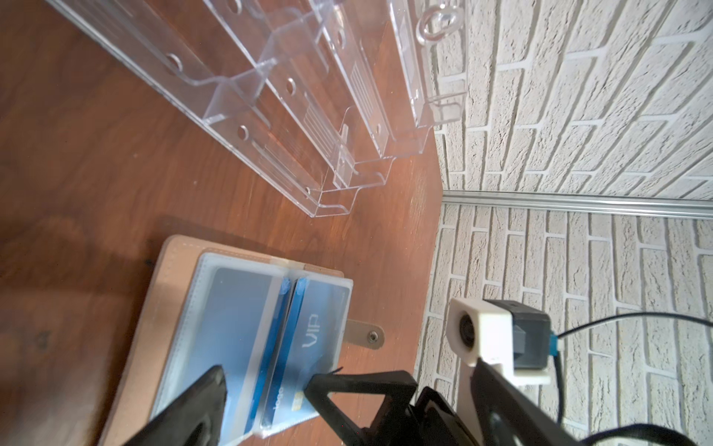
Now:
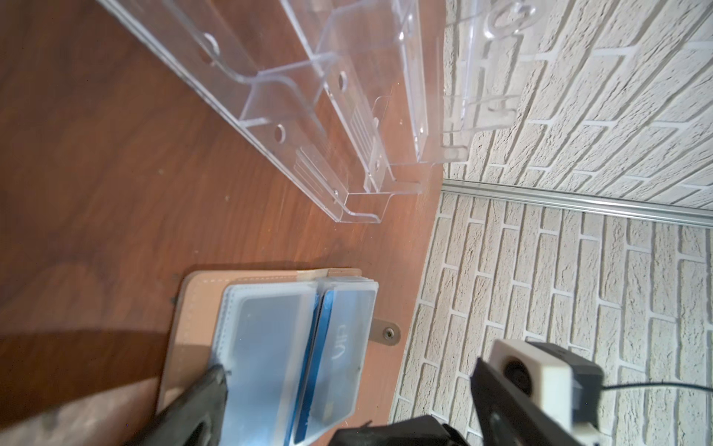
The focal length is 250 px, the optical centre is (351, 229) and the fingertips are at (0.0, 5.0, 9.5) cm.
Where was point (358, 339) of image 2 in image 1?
[331, 332]
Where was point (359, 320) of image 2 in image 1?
[332, 314]
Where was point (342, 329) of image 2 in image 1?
[314, 318]
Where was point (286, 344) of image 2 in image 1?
[255, 320]
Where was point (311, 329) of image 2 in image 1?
[280, 311]
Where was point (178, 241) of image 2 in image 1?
[151, 213]
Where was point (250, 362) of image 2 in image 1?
[220, 327]
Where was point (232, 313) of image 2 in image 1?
[204, 277]
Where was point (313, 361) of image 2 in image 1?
[283, 343]
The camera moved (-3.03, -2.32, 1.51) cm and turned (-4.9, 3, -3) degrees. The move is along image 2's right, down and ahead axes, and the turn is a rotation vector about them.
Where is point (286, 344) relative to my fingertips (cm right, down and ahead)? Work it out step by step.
In image 1: (255, 320)
Lens distortion: small
Corrected for the turn = (255, 320) rotated by (4.9, -3, 3) degrees = (238, 293)
Parallax in y = 293 - 344 = -51 px
Pixels from centre = 293 - 229 = 64 px
Depth = (focal length * move down - pixels from centre * move ahead) / parallax = (250 * (-2.32) - 64 * 1.51) / (-51) = (-580 - 96.64) / (-51) = -676.64 / (-51) = 13.3 cm
Right of the camera ≈ -3.4 cm
Down from the camera ≈ 5.7 cm
From the fingertips = (right, down, depth) - fingertips = (-3.4, 5.7, 13.3) - (0.0, 5.0, 9.5) = (-3.4, 0.7, 3.8) cm
If I closed now, would that point be between the fingertips? no
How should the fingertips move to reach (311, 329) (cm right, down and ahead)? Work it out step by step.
In image 1: (280, 311)
Lens distortion: small
Corrected for the turn = (280, 311) rotated by (4.9, -3, 3) degrees = (264, 285)
Parallax in x = 264 - 311 = -47 px
Pixels from centre = 264 - 351 = -87 px
Depth = (focal length * move right - pixels from centre * move ahead) / parallax = (250 * (-3.03) - (-87) * 1.51) / (-47) = (-757.5 - (-131.37)) / (-47) = -626.13 / (-47) = 13.3 cm
Right of the camera ≈ -2.1 cm
Down from the camera ≈ 5.0 cm
From the fingertips = (right, down, depth) - fingertips = (-2.1, 5.0, 13.3) - (0.0, 5.0, 9.5) = (-2.1, 0.0, 3.8) cm
If I closed now, would that point be between the fingertips? no
